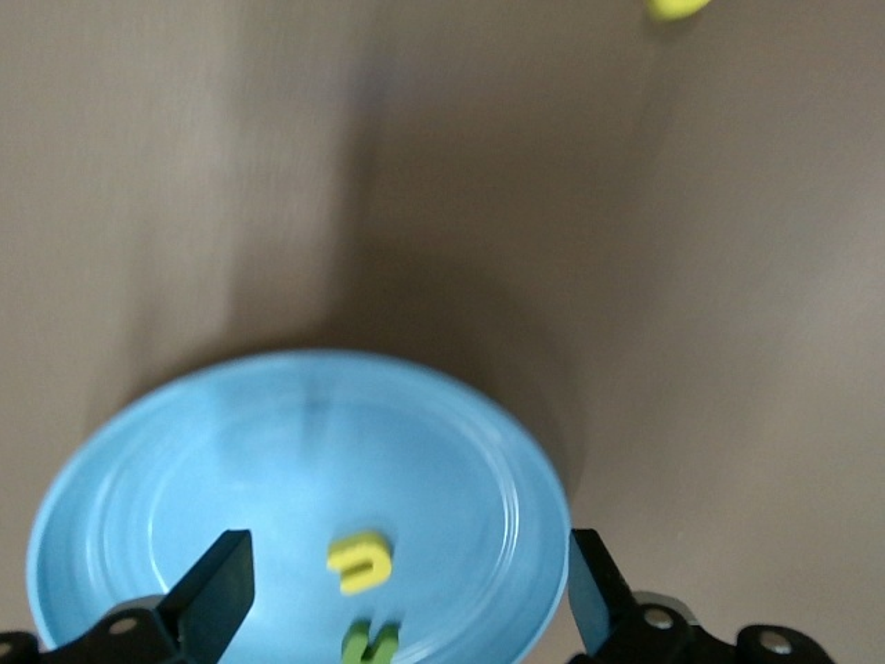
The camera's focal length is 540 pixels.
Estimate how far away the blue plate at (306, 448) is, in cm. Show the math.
Real size ≈ 18.0 cm
Edge pixels: (42, 507), (566, 507)
Size in pixels = 566 − 42 = 524 px
Distance = focal length × real size ÷ size in pixels = 540 × 18.0 ÷ 524 = 18.5 cm
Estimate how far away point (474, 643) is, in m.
0.245
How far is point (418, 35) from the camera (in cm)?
16.0
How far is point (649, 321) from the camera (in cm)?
20.9
